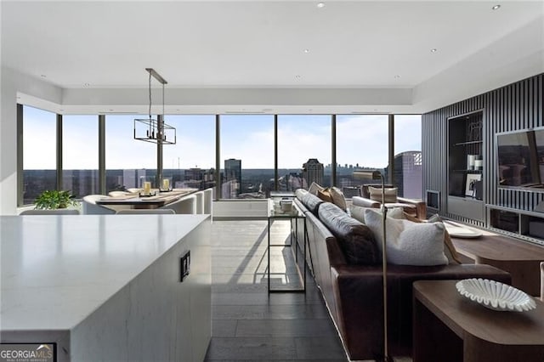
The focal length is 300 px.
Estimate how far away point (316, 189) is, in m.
5.307
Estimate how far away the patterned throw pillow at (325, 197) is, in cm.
444.9
